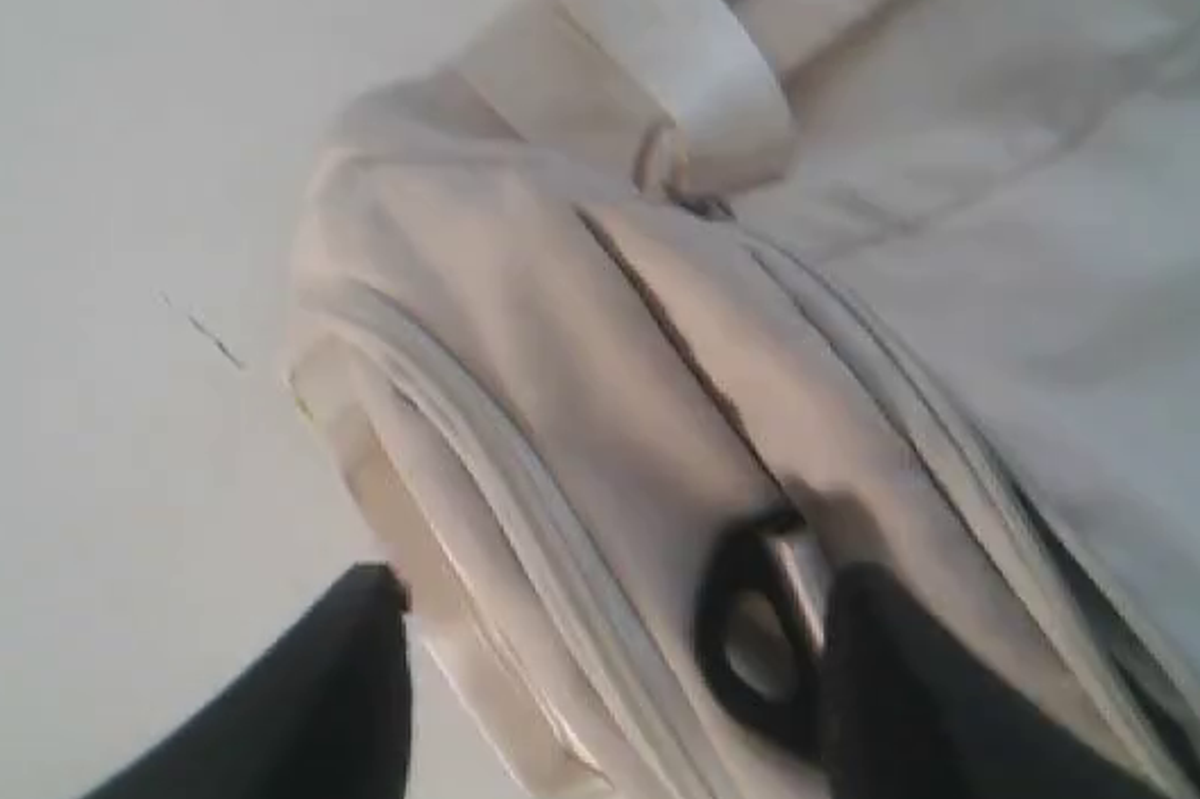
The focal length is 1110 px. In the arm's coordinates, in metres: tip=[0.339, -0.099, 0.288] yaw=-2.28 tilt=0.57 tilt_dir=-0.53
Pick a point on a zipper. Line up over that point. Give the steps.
Zipper: at (600, 625)
Going straight down, the gripper lands at: (664, 614)
Error right in the picture ≈ -0.011 m
Error up in the picture ≈ -0.002 m
Picture right, in the arm's axes = (cos(yaw), sin(yaw)) = (cos(-2.28), sin(-2.28)) = (-0.651, -0.759)
Picture up, in the arm's axes = (-sin(yaw), cos(yaw)) = (0.759, -0.651)
Move = error right × picture right + error up × picture up = -0.011 × (-0.651, -0.759) + (-0.002) × (0.759, -0.651) = (0.006, 0.010) m
Target = tip + move = (0.339, -0.099) + (0.006, 0.010) = (0.345, -0.089) m
Distance to move = √(0.006² + 0.010²) = 0.012 m
Lined up before moving (within 0.02 m)? 0.012 < 0.02, so yes
